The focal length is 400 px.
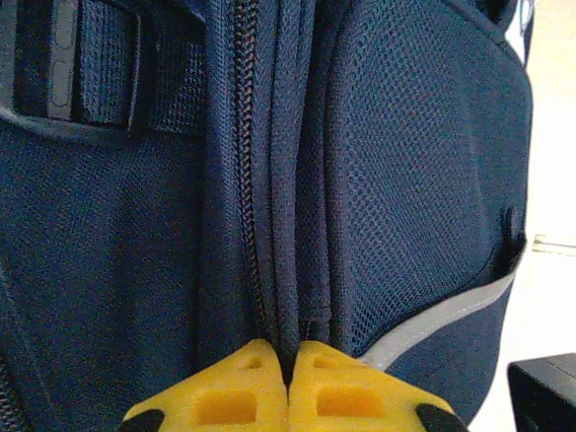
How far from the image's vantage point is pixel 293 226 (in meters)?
0.091

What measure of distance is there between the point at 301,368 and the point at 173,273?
5.8cm

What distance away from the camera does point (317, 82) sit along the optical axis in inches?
3.81

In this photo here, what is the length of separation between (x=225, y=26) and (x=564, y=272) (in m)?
0.904

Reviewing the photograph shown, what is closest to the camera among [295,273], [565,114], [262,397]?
[262,397]

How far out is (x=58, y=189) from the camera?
0.099 metres

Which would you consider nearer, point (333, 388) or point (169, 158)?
point (333, 388)

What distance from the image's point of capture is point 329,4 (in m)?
0.099

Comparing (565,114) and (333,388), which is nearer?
(333,388)

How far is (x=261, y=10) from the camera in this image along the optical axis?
0.081m

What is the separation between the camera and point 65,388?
4.12 inches

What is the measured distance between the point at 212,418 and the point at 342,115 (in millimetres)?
72

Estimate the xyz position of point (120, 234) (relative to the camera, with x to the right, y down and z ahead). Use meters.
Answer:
(-0.047, 0.005, 0.110)

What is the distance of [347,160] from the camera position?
101mm

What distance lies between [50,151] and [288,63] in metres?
0.062

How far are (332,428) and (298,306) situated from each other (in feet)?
0.130

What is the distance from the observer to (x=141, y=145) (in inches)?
4.35

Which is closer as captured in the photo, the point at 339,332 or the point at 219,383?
the point at 219,383

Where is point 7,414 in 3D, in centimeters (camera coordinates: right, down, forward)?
(-7.0, 4.9, 9.7)

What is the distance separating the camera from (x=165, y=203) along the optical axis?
11.6cm

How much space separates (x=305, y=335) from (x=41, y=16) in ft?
0.317

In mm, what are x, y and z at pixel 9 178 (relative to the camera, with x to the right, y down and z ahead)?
(-65, -9, 92)

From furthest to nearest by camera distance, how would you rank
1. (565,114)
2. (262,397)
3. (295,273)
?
(565,114) > (295,273) > (262,397)
